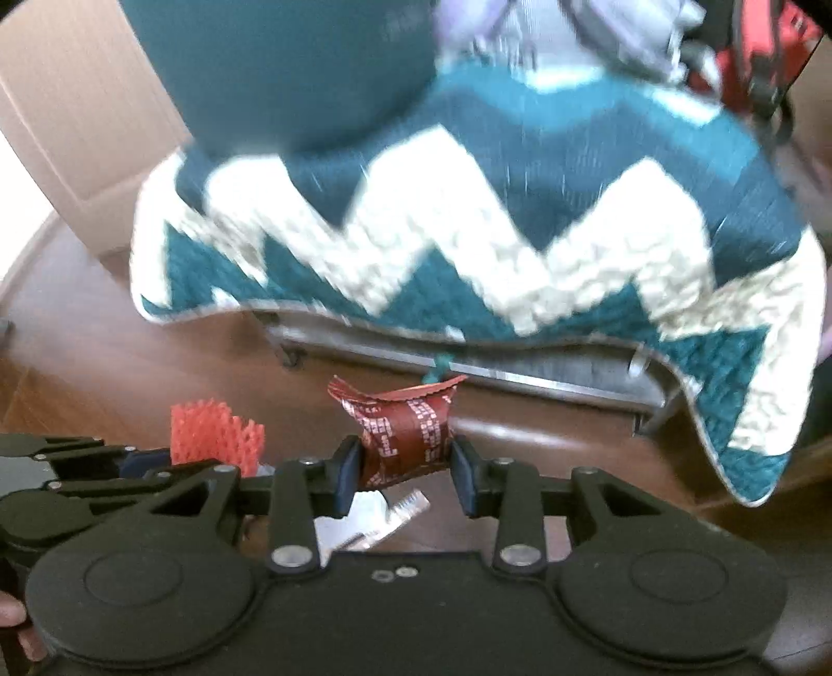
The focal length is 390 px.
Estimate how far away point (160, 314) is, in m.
0.401
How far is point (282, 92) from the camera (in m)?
0.202
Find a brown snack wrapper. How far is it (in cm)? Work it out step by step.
Position in the image: (405, 437)
Endpoints: (397, 390), (397, 482)
Apparent size = 482 − 390 = 92 px
True size ≈ 3.2 cm
Distance from the camera = focal length × true size ÷ apparent size = 390 × 3.2 ÷ 92 = 13.6 cm
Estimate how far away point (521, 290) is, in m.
0.271
